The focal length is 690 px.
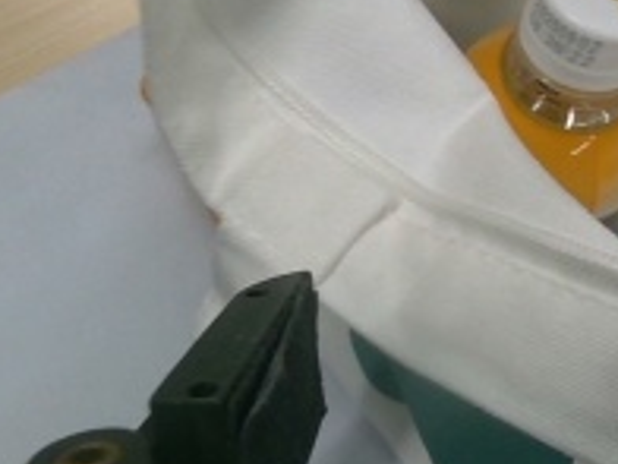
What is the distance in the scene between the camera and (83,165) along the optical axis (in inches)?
12.79

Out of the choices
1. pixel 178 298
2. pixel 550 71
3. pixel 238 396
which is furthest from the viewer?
pixel 178 298

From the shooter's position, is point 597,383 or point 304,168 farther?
point 304,168

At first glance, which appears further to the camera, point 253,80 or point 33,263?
point 33,263

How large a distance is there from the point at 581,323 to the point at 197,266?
0.22 metres

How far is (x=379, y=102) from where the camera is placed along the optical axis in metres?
0.15

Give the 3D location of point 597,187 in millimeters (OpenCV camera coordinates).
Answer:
(71, -11, 162)

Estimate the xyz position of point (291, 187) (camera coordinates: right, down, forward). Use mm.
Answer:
(-3, -8, 134)

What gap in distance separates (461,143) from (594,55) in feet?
0.11

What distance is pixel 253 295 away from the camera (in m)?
0.10

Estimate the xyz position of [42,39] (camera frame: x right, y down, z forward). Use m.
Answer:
(-0.131, -0.096, 0.384)

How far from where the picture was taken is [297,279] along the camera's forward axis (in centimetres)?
9.7

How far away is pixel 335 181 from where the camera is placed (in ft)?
0.44

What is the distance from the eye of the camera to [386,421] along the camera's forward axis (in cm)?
25.4

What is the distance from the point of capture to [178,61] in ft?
0.54

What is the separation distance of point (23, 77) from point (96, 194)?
9.4cm

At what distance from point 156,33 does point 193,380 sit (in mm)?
111

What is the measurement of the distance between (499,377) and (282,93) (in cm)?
8.0

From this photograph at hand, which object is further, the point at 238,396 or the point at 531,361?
the point at 531,361

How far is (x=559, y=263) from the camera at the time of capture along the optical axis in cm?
9.9

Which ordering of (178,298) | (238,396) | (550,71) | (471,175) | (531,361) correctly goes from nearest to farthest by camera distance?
1. (238,396)
2. (531,361)
3. (471,175)
4. (550,71)
5. (178,298)

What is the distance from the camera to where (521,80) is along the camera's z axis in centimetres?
15.7

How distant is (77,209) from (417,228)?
0.23 meters
